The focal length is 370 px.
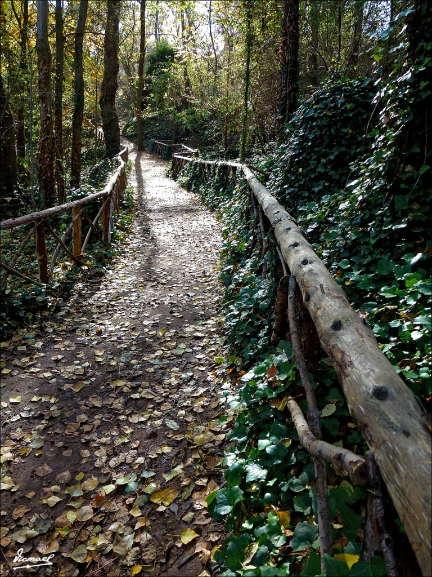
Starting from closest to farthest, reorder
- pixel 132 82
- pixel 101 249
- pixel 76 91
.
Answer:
pixel 101 249
pixel 76 91
pixel 132 82

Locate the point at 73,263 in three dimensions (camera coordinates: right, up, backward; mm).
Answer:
(-2462, 434, -6477)

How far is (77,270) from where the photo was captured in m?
6.32

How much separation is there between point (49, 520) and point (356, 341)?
2303 millimetres

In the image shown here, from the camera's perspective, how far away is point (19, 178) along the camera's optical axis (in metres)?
13.3

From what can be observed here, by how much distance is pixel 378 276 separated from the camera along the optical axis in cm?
304

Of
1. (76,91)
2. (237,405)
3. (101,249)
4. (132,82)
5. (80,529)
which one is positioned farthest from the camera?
(132,82)

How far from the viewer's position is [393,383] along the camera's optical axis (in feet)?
5.14

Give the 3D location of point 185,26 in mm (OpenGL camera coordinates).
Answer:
(-1426, 12379, -17703)

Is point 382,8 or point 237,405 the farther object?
point 382,8

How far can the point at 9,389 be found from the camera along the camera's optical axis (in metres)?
3.71

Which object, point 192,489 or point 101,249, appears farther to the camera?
point 101,249

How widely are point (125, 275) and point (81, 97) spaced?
749 centimetres

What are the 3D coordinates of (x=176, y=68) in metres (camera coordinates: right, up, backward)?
(-2.18, 12.24, -20.83)

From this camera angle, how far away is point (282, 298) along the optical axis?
3.19 m

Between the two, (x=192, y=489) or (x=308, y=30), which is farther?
(x=308, y=30)

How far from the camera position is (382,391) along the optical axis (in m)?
1.53

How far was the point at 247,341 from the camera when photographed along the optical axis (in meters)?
3.85

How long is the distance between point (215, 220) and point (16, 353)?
6411 mm

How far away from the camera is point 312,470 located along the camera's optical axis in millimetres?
2133

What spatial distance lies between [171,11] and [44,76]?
69.8 feet

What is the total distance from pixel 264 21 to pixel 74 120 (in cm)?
630

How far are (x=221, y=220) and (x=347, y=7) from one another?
6952mm
